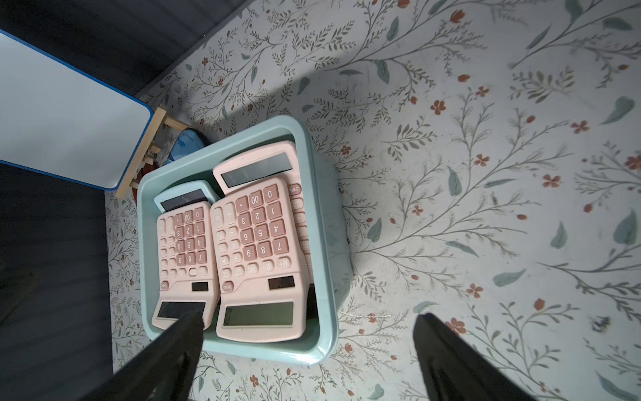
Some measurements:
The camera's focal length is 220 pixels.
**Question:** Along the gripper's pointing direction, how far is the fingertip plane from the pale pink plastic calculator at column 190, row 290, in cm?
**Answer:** 15.2 centimeters forward.

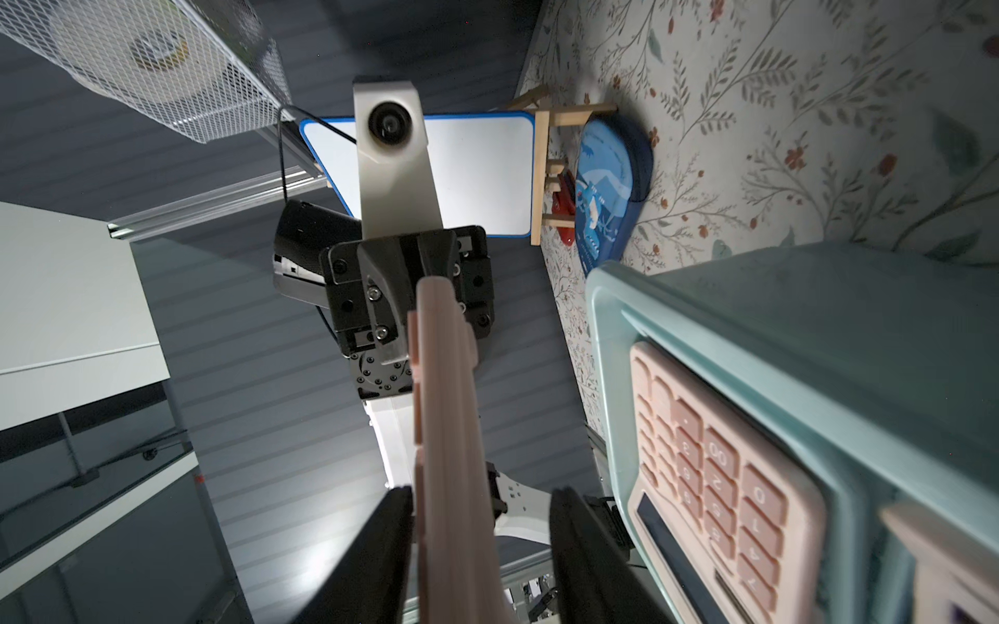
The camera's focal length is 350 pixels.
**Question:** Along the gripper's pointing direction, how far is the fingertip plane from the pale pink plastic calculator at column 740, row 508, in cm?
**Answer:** 4.0 centimeters forward.

